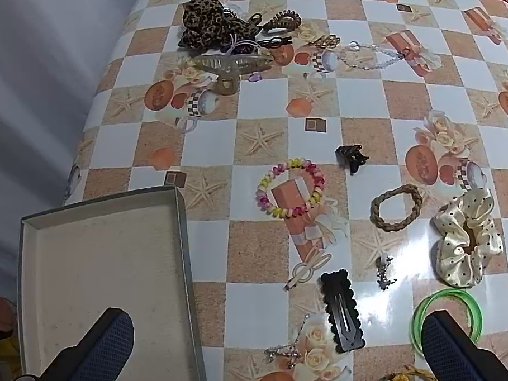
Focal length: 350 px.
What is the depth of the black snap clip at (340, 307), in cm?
34.6
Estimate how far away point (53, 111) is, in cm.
49.4
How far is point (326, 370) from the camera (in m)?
0.307
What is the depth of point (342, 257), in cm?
34.6
